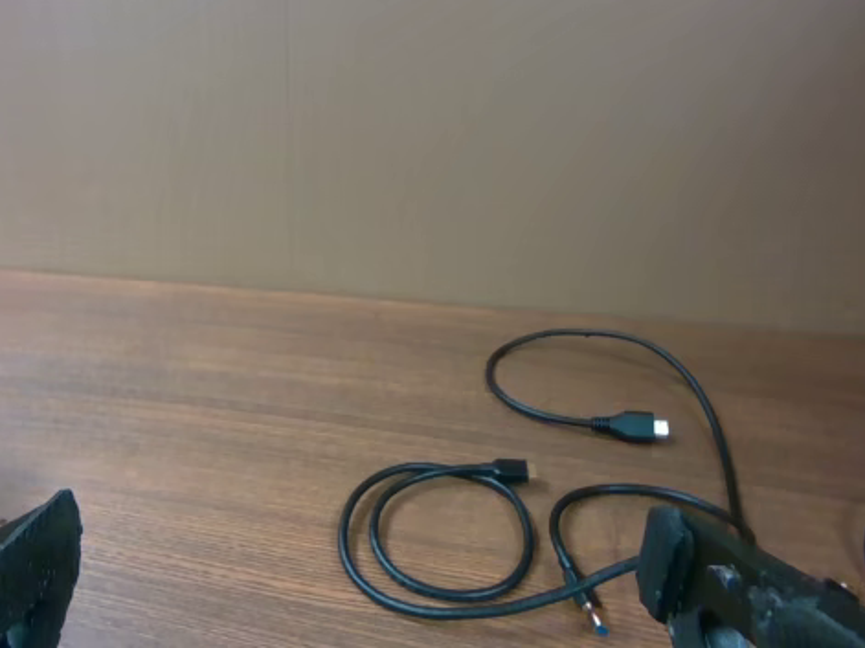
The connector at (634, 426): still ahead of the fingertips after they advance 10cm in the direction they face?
Yes
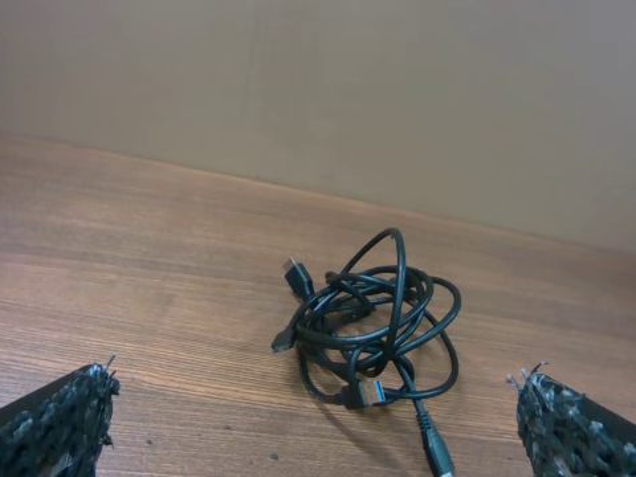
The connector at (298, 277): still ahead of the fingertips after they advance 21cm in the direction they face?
Yes
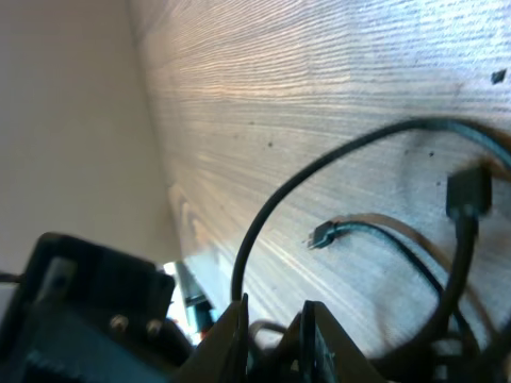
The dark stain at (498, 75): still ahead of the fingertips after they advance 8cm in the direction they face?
No
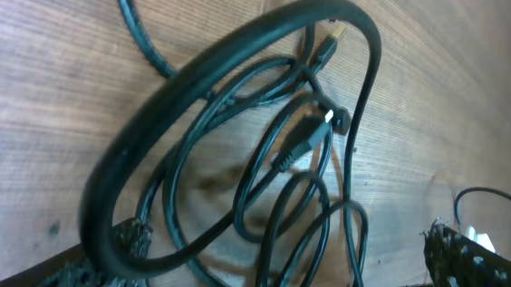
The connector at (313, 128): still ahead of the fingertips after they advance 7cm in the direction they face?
Yes
